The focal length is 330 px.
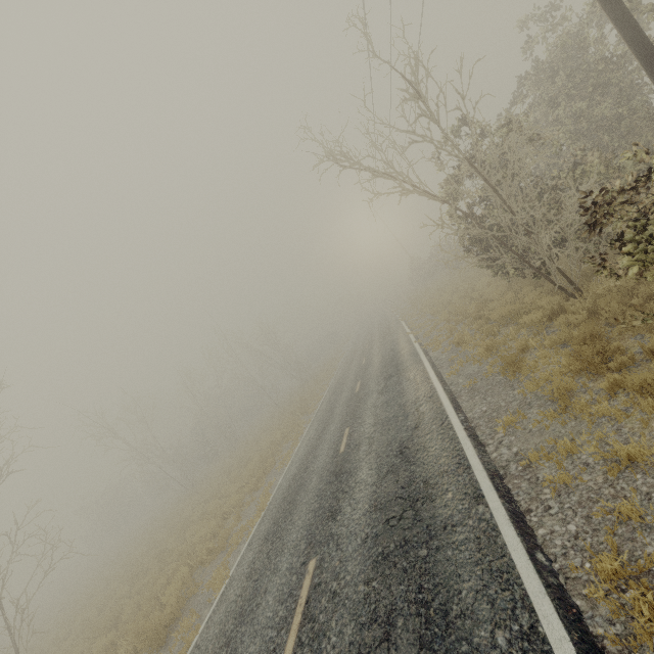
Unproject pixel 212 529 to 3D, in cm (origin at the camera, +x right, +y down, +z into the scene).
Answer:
(-477, 841, 1355)

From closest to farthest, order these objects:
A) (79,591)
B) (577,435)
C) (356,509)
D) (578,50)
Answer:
1. (577,435)
2. (356,509)
3. (578,50)
4. (79,591)

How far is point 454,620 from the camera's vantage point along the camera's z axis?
3582 millimetres

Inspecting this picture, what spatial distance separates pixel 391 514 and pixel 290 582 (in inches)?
95.2

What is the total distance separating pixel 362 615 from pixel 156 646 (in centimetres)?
755

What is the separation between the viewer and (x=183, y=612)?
9.25m

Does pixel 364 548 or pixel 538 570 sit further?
pixel 364 548

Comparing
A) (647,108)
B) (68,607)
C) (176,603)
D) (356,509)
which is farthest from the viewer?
(68,607)

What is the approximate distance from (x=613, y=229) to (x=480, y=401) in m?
4.16

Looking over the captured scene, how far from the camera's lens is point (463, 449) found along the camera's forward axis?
621cm

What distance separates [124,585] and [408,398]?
17.9 m

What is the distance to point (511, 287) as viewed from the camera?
13.0 metres

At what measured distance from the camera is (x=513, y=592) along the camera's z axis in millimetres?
3453

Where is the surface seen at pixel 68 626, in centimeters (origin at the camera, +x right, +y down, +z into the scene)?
(-1383, 1608, 1753)

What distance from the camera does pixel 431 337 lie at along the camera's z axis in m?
16.0

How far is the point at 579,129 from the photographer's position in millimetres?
11070

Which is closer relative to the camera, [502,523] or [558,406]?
[502,523]

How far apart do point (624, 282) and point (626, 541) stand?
19.1 feet

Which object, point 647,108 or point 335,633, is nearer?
point 335,633

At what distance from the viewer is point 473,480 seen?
5.29m

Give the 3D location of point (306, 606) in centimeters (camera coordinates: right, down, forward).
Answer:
(-34, 458, 536)
